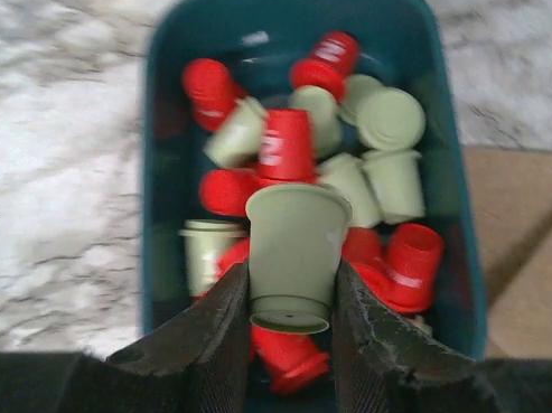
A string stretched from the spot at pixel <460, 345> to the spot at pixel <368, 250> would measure 14.7cm.
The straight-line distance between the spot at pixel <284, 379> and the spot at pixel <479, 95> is 22.1cm.
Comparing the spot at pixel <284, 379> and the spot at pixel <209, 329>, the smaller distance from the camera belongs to the spot at pixel <209, 329>.
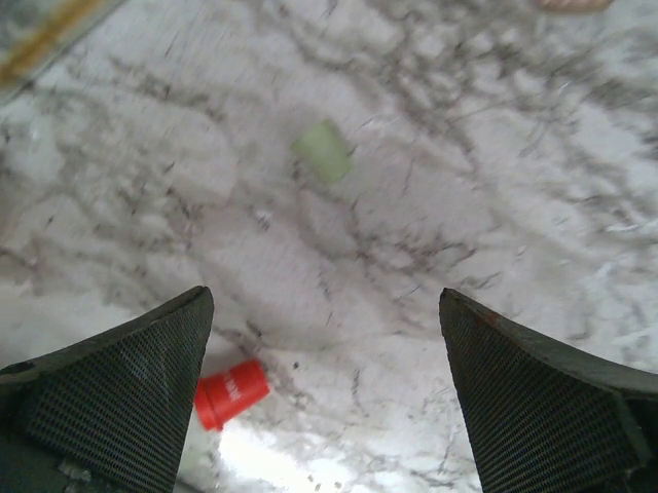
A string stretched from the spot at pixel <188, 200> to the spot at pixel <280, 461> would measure 18.7cm.
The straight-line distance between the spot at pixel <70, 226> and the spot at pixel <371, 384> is 23.4cm.
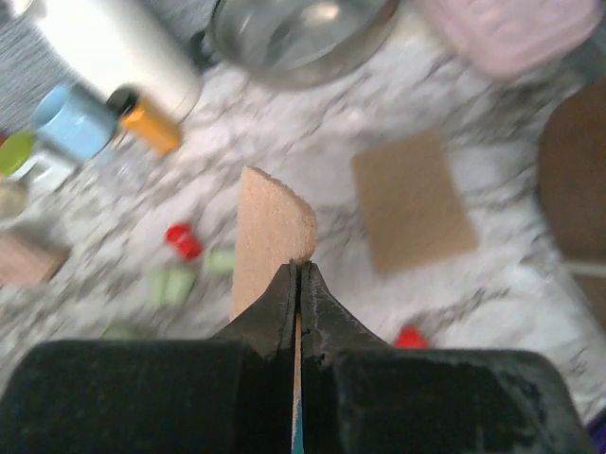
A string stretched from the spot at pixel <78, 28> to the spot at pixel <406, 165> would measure 42.4cm.
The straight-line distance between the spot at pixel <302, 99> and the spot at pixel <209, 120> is 15.3cm.
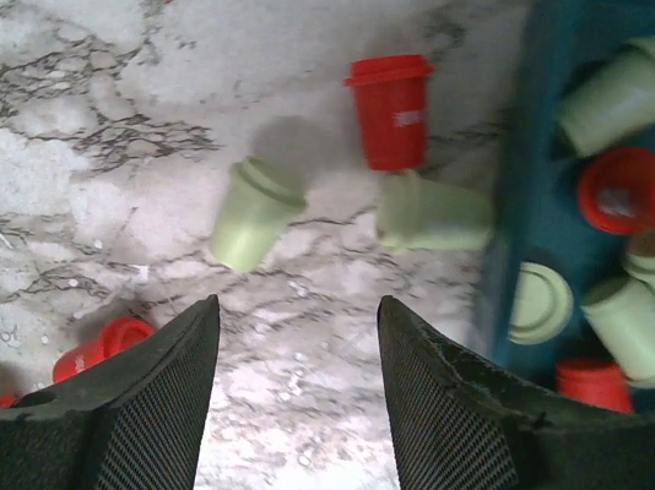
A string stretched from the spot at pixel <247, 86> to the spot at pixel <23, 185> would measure 11.8cm.
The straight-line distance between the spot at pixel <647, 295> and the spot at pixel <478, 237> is 7.0cm.
